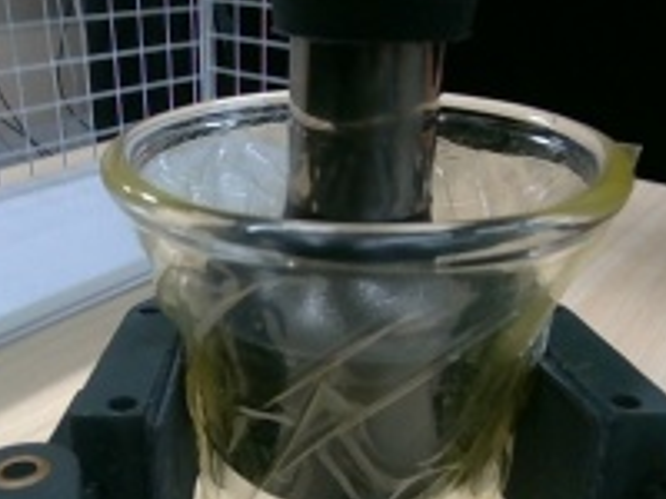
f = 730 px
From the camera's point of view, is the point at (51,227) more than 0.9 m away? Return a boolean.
false
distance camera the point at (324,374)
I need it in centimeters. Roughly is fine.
I'd estimate 7 cm.
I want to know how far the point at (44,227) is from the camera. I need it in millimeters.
The depth is 394 mm.
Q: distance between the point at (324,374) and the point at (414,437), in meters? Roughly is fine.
0.01 m or so.
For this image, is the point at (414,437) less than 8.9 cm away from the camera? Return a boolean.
true
